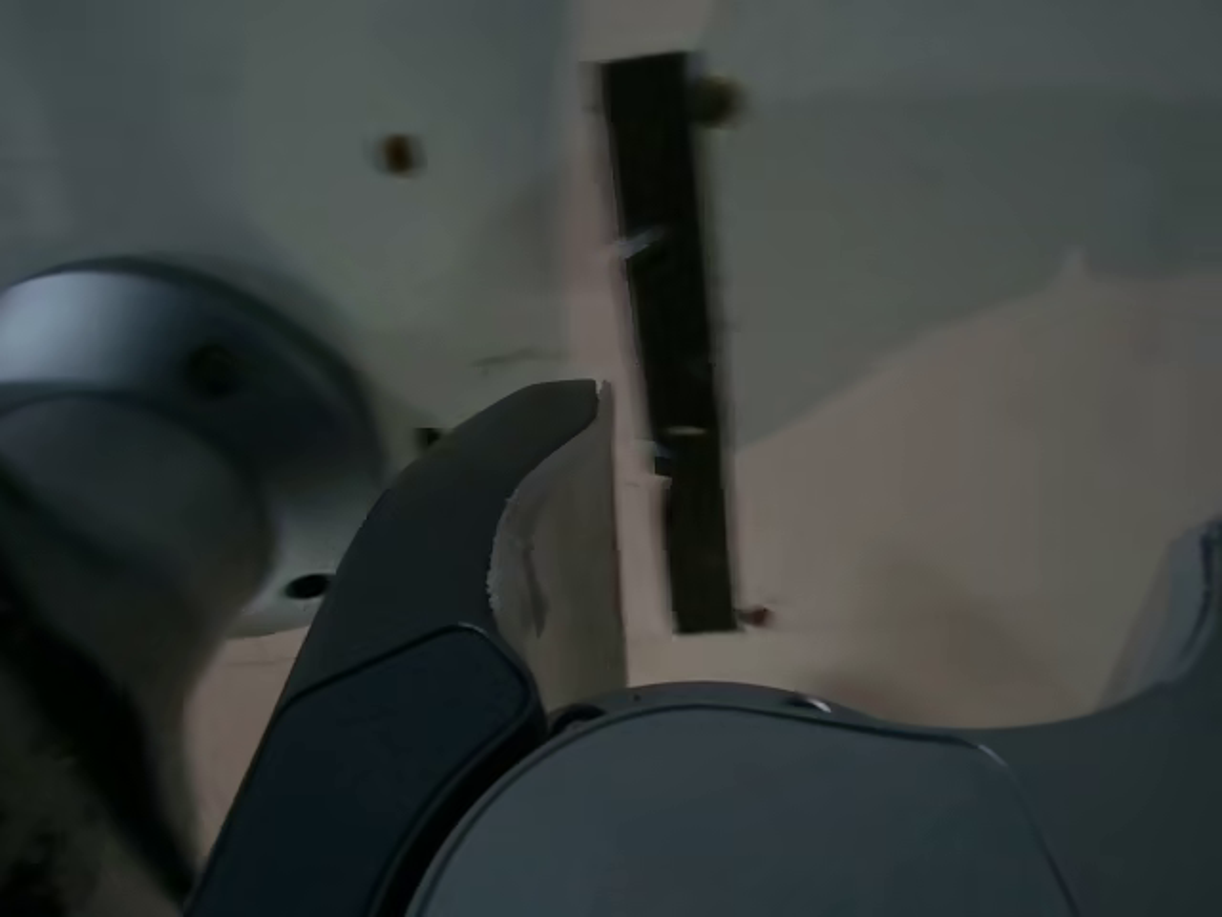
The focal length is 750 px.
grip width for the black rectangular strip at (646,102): 0.017 m
